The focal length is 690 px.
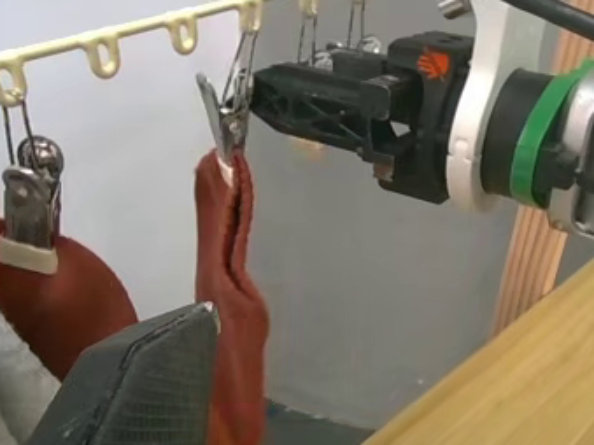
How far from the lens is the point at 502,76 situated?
0.233 metres

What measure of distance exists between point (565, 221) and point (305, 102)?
10.7 cm

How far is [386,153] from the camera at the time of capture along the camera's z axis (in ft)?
0.839

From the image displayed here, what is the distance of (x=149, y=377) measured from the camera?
8.3 centimetres

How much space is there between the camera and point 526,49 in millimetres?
237

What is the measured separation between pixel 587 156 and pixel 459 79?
5.3 centimetres

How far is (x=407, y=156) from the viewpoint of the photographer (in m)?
0.256

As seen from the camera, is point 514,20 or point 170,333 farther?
point 514,20

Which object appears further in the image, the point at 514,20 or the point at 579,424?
the point at 579,424

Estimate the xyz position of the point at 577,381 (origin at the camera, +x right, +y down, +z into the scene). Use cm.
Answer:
(21.5, 12.2, 50.0)

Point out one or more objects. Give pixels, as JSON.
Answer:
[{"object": "rust-red sock", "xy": [225, 274]}]

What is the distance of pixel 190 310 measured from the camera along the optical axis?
10.6 cm

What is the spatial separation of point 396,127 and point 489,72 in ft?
0.133

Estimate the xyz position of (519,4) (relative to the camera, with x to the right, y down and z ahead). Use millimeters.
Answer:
(67, -65, 202)

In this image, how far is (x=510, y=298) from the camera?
1.954 feet

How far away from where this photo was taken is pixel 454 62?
0.243m

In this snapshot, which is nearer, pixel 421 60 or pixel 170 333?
pixel 170 333

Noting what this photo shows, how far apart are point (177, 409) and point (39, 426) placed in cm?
1.9
